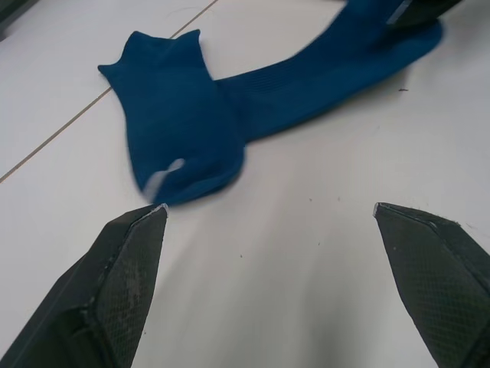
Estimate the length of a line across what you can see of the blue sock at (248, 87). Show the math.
Actual span ~ 22.9 cm
Edges: (127, 128), (440, 24)
Apparent span = sqrt((440 - 127)**2 + (128 - 24)**2) = 330 px
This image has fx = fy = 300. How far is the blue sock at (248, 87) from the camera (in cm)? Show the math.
Depth = focal length * actual span / apparent span = 300 * 22.9 / 330 = 20.8 cm
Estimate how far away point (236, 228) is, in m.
0.17
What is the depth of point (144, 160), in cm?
19.7
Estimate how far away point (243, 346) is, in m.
0.14
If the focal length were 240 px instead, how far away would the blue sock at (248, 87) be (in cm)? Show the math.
Depth = focal length * actual span / apparent span = 240 * 22.9 / 330 = 16.7 cm
